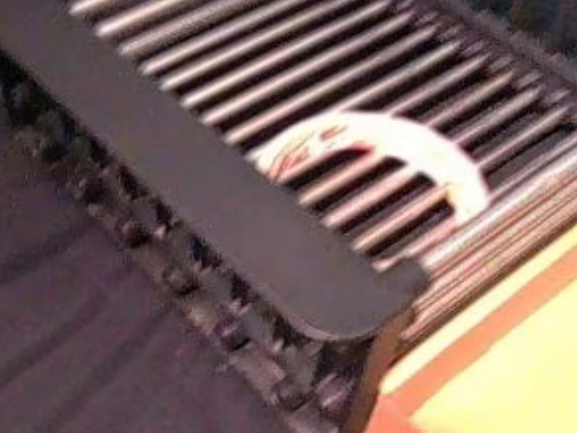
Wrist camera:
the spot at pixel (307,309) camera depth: 20.0 cm.
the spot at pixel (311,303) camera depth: 20.2 cm.
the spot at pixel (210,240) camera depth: 21.4 cm.
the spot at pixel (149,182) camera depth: 22.8 cm.
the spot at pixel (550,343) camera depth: 30.6 cm.
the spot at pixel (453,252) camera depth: 23.1 cm.
